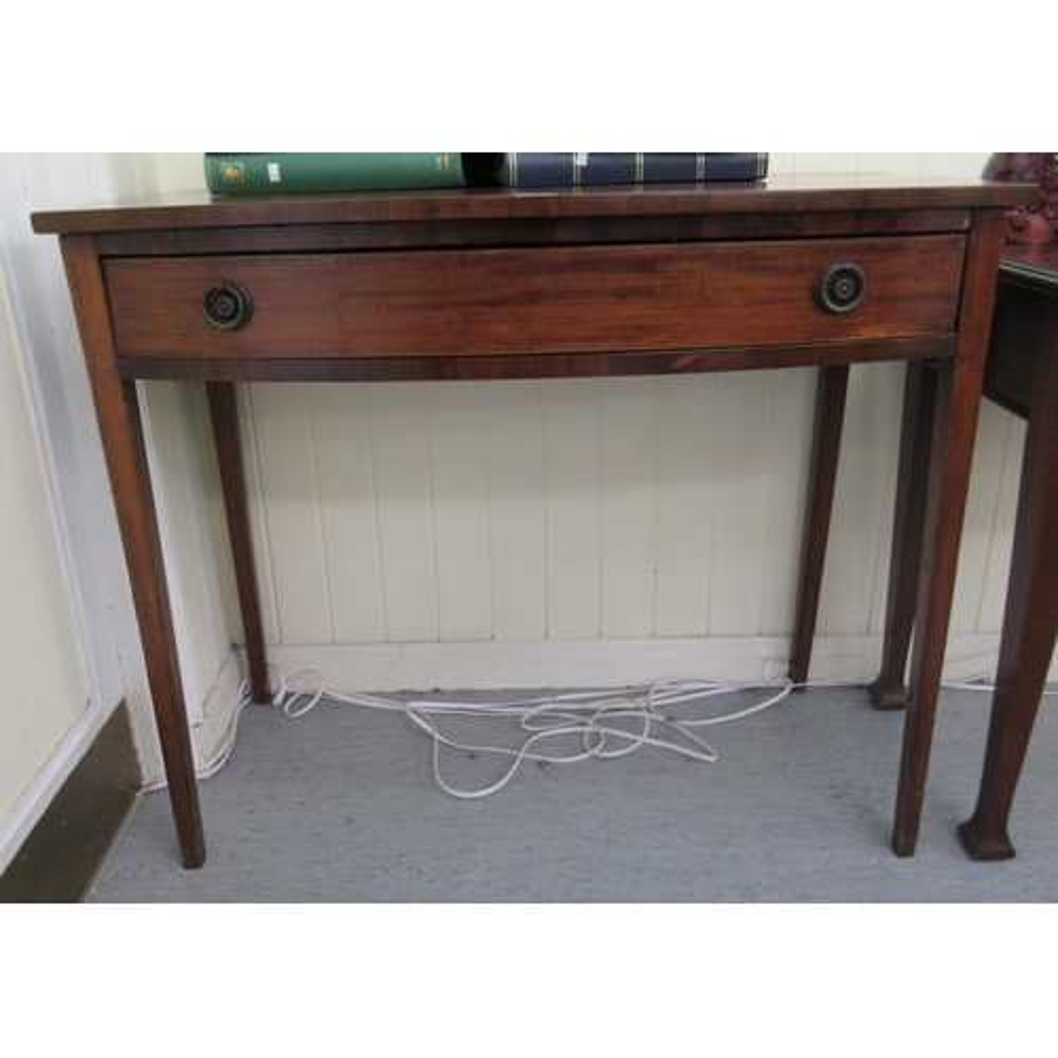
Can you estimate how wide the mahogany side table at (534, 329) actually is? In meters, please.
I'd put it at 0.884 m.
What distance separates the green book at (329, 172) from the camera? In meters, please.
It's about 1.491 m away.
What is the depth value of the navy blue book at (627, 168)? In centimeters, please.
Depth: 148.2 cm.
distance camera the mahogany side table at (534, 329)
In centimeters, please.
It's 137.7 cm away.
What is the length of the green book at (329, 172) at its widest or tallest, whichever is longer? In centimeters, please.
I make the green book at (329, 172) about 27.3 cm.
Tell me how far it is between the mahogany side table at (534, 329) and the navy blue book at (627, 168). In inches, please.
Looks like 9.2 in.
